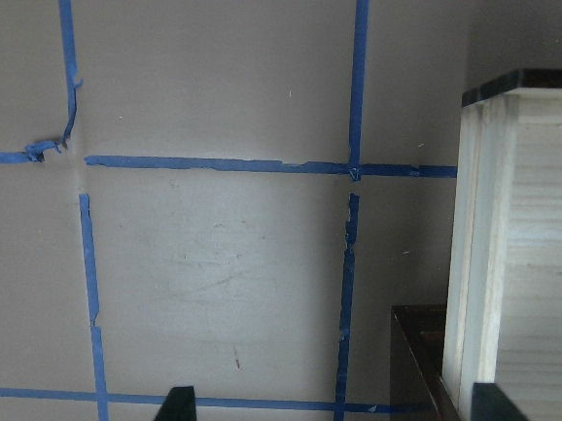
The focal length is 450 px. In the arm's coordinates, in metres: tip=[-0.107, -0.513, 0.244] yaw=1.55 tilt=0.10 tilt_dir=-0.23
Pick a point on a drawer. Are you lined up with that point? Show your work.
Drawer: pixel (487, 244)
Where the gripper would land: (316, 238)
Gap right in the image ≈ 0.087 m
Gap up in the image ≈ 0.033 m
Image right, in the arm's axes = (cos(yaw), sin(yaw)) = (cos(1.55), sin(1.55)) = (0.021, 1.000)
Image up, in the arm's axes = (-sin(yaw), cos(yaw)) = (-1.000, 0.021)
Move = gap right * image right + gap up * image up = 0.087 * (0.021, 1.000) + 0.033 * (-1.000, 0.021) = (-0.031, 0.088) m
Goal = tip + move = (-0.107, -0.513) + (-0.031, 0.088) = (-0.138, -0.425) m
Length of the move = sqrt((-0.031)^2 + 0.088^2) = 0.093 m
Lined up (within 0.02 m)? 0.093 >= 0.02, so no
